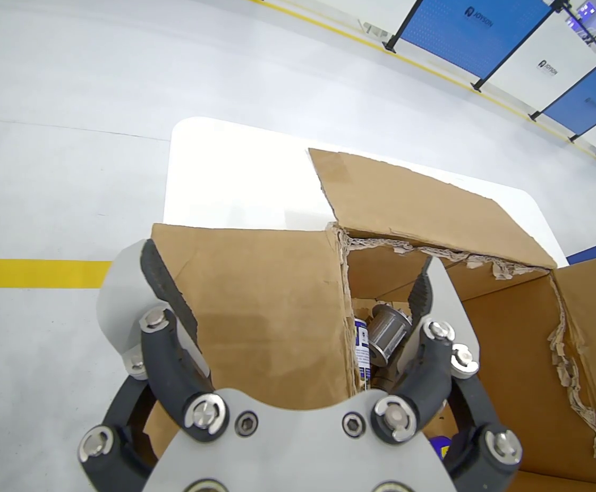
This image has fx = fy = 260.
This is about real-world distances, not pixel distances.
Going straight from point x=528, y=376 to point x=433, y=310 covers 34.8 cm.
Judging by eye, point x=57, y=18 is 122.3 cm from the camera.
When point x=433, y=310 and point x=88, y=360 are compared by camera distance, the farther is point x=88, y=360.
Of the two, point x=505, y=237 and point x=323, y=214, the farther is point x=323, y=214.
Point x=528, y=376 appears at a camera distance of 29.8 cm.
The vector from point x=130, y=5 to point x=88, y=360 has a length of 203.5 cm.
